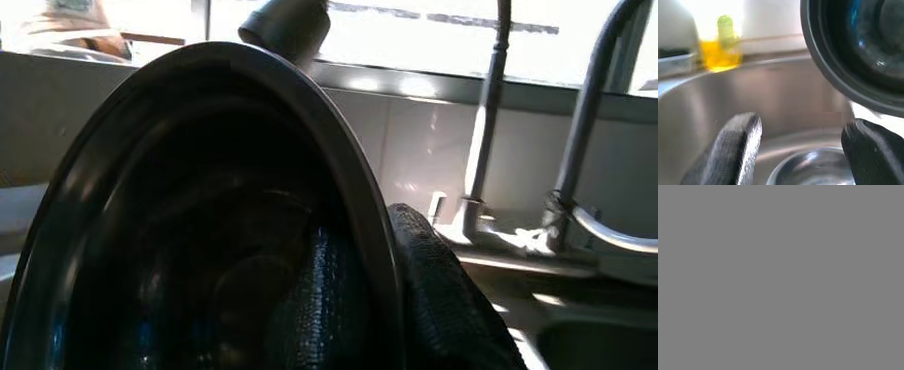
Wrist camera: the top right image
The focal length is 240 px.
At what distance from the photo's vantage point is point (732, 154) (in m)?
0.065

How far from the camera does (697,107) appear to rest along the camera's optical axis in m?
0.412

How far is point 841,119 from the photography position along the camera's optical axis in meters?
0.538

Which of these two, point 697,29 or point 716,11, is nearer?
point 716,11

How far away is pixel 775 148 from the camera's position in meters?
0.503

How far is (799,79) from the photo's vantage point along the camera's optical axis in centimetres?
50.5

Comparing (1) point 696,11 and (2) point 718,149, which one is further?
(1) point 696,11

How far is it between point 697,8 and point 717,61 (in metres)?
0.097

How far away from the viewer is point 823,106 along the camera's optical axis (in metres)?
0.529

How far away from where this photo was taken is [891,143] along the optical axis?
7.2 cm

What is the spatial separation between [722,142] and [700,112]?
0.368 meters

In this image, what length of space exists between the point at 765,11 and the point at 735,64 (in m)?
0.131

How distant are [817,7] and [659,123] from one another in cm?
26.2

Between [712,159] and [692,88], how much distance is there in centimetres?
37.2

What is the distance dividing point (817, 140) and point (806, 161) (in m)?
0.145

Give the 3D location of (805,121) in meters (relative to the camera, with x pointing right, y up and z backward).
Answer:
(0.055, -0.063, -0.532)

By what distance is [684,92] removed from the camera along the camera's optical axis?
396mm

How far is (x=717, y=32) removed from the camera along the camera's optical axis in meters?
0.430

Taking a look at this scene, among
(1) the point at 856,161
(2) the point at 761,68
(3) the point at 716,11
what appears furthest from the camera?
(2) the point at 761,68

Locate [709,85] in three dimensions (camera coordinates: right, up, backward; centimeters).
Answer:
(-12.8, 1.3, -43.5)

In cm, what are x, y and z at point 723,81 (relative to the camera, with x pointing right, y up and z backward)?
(-10.6, 2.1, -45.2)

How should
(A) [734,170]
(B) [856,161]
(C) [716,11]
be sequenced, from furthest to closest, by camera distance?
(C) [716,11] > (B) [856,161] > (A) [734,170]

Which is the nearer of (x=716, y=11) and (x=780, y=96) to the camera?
(x=716, y=11)
